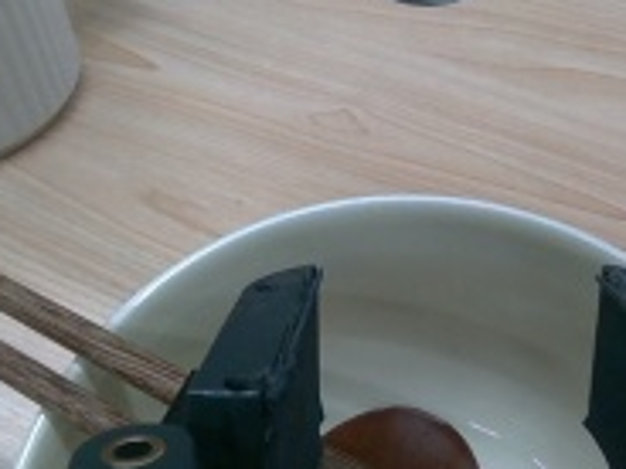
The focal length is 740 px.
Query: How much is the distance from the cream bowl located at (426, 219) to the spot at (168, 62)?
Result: 171 mm
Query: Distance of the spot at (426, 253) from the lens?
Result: 145 mm
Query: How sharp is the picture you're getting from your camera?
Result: Somewhat blurry and low-resolution
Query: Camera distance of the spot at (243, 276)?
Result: 135 mm
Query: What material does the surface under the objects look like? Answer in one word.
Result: Wood
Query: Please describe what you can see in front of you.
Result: My two dark gripper fingers are over a large pale bowl on a light wood-grain surface. A rounded brown object is in the bowl, and two brown sticks that look like chopsticks rest across its left rim. Part of a pale, ribbed object is visible at the upper left, and a bit of something dark shows at the top edge.
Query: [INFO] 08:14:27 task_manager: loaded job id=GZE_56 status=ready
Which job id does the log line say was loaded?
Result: GZE_56
